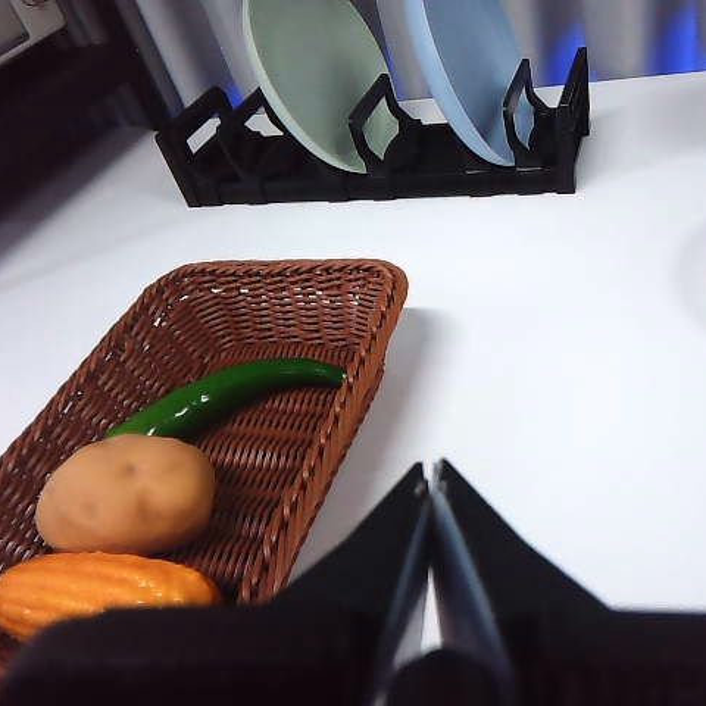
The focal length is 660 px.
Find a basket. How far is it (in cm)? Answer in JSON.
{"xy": [206, 316], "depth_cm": 47.9}
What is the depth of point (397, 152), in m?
0.643
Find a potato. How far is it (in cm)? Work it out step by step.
Location: (134, 493)
Opposite edges: (42, 490), (211, 497)
Span in the image = sqrt((211 - 42)^2 + (497 - 490)^2) = 169 px
Real span ≈ 8.3 cm
Depth = focal length * real span / span in the image = 660 * 8.3 / 169 = 32.4 cm
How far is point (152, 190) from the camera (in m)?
0.749
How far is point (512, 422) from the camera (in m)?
0.400
